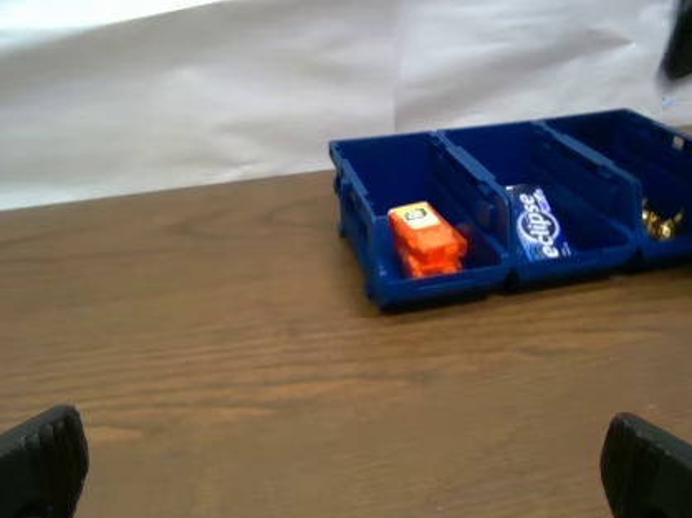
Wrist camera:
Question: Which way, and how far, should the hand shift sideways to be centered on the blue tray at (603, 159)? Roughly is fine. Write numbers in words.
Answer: right by one hundred eighty-eight millimetres

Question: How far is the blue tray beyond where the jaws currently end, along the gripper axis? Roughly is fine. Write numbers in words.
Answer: three hundred forty-four millimetres

